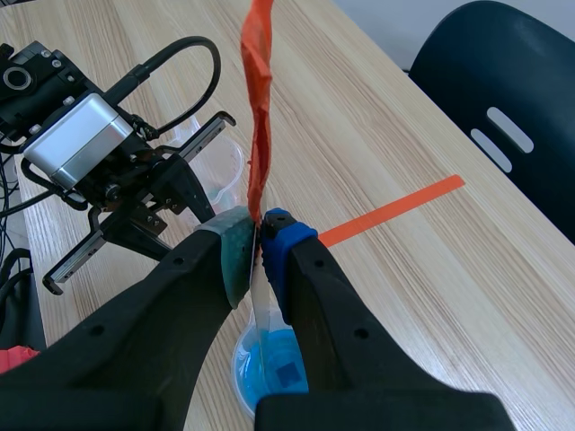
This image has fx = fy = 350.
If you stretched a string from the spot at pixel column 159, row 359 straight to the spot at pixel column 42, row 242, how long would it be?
426 mm
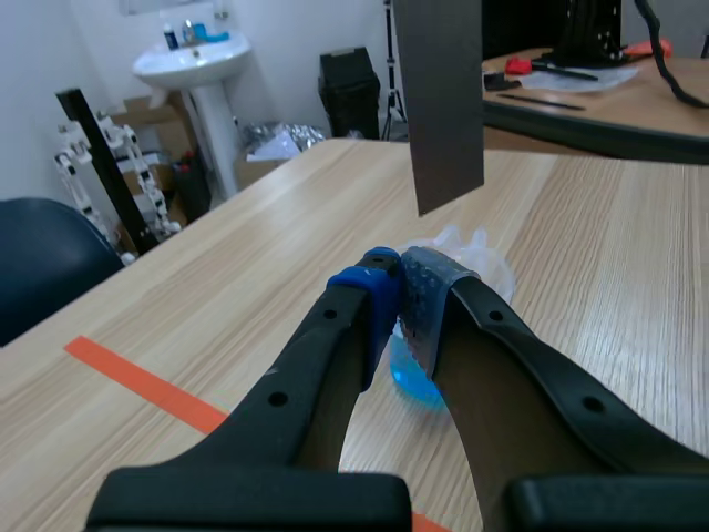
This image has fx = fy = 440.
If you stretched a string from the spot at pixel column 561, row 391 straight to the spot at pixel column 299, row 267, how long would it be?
412 mm
